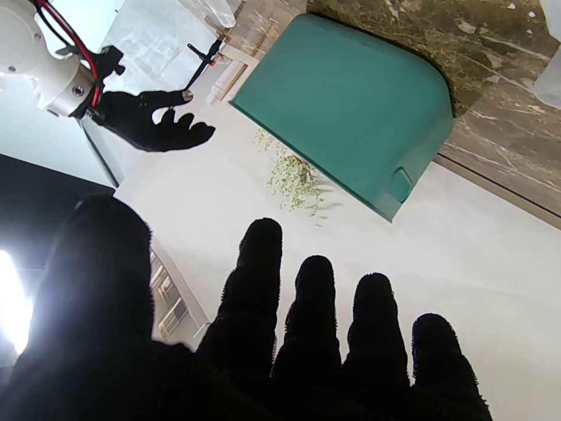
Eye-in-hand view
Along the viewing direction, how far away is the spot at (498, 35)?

0.215 meters

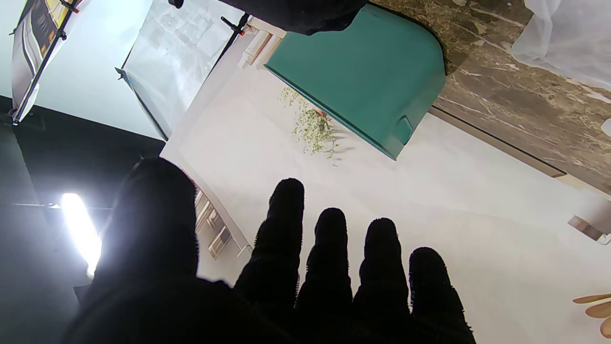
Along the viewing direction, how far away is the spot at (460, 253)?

0.542 meters

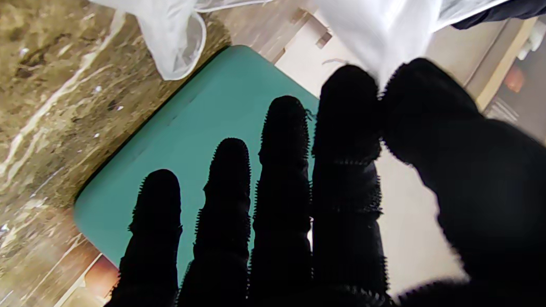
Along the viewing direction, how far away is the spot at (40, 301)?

0.370 meters

